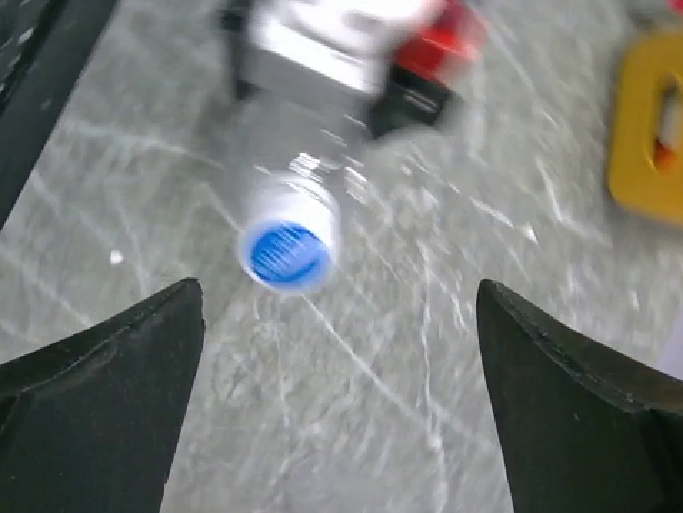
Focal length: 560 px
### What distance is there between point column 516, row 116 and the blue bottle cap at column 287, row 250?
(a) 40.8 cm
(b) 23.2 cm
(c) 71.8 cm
a

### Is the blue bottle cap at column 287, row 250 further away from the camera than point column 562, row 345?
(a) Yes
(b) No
a

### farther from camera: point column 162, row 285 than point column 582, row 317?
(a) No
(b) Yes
a

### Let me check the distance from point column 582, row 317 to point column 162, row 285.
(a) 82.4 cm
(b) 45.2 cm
b

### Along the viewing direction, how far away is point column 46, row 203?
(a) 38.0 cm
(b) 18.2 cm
a

